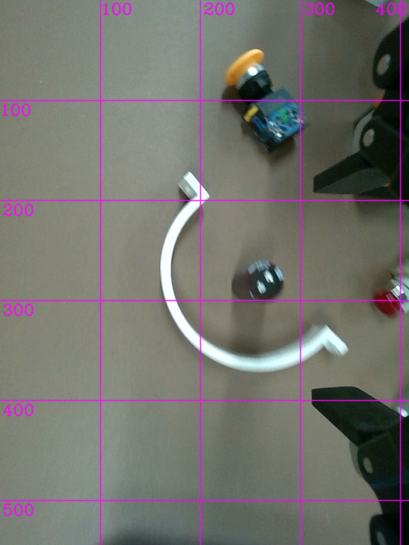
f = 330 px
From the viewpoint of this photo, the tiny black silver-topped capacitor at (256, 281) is 24.6cm away.
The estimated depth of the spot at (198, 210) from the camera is 29.1cm.
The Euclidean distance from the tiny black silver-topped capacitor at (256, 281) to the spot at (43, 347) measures 17.6cm.
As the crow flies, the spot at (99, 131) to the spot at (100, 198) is 5.9cm.
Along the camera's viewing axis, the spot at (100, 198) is 27.7cm out.
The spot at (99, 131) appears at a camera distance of 28.2cm.
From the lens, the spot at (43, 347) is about 26.1cm away.
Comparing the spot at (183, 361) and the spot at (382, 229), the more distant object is the spot at (382, 229).
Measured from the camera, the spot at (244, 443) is 28.1cm away.
